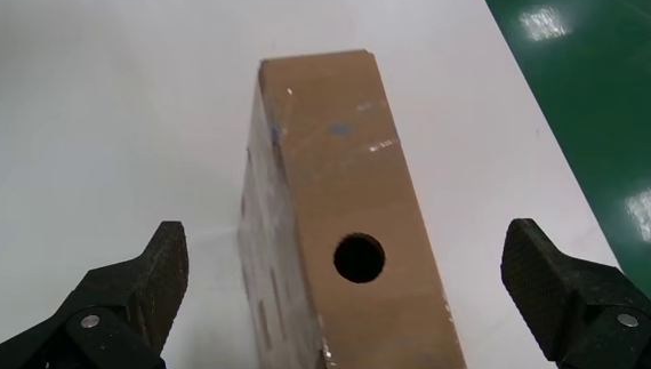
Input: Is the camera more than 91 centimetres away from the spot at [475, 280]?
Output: No.
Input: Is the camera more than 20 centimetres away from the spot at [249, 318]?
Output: Yes.
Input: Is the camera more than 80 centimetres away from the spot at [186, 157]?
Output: No.
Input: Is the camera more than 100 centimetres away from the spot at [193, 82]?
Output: No.
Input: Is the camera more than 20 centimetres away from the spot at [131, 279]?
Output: No.
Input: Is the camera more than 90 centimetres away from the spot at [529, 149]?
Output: No.
